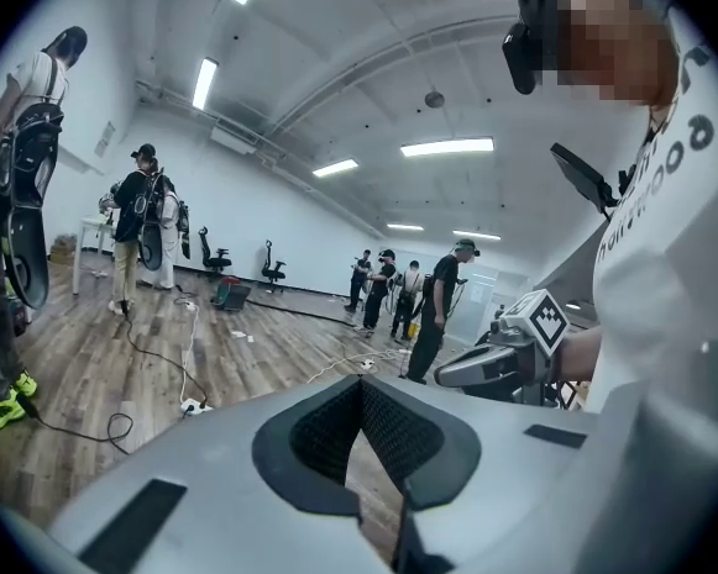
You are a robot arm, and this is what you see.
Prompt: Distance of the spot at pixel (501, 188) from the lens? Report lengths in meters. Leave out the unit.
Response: 3.157

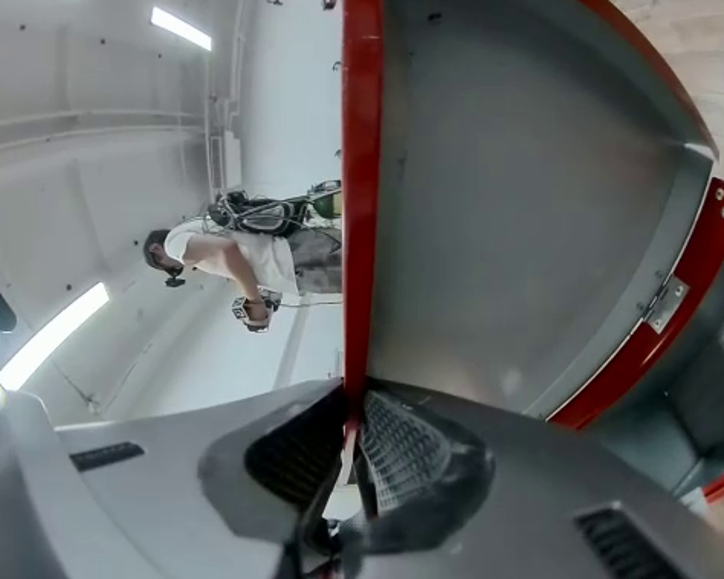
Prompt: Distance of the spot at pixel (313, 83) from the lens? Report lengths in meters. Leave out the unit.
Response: 2.941

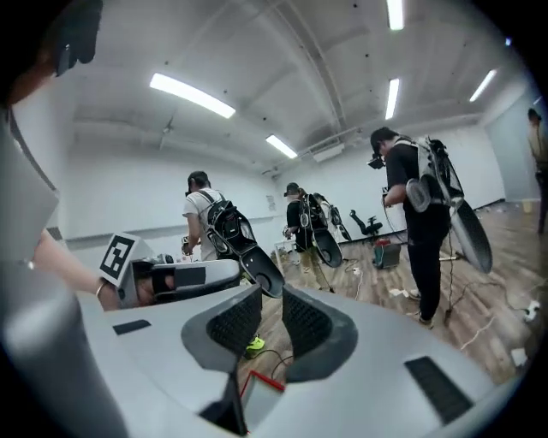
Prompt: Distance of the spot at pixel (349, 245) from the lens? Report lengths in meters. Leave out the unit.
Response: 3.405

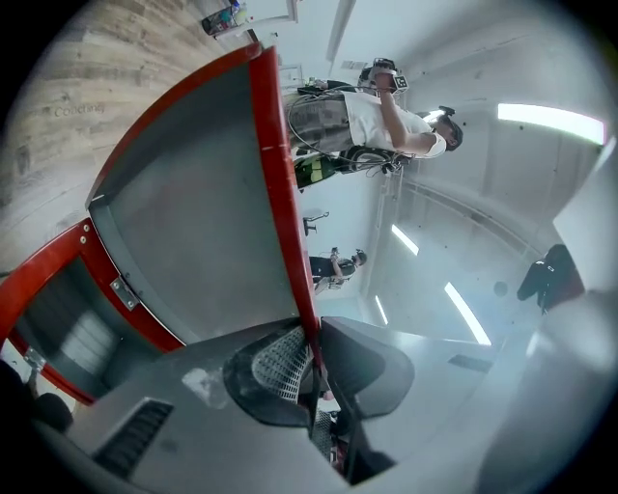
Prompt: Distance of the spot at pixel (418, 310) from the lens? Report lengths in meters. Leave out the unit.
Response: 3.679

